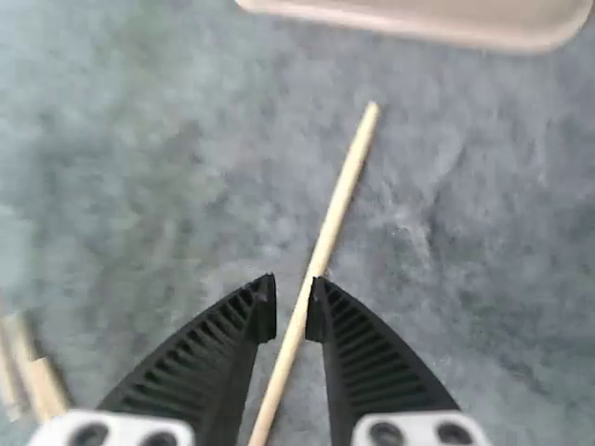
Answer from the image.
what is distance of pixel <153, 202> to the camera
I'd estimate 186 mm.
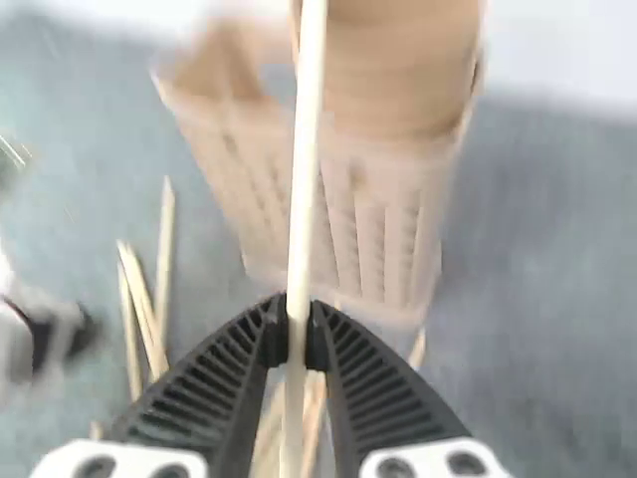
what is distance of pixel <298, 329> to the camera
I'd estimate 125 mm.
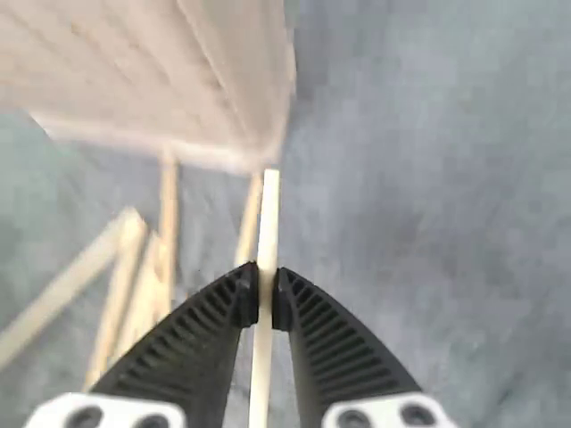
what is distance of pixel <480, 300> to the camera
I'd estimate 200 mm.
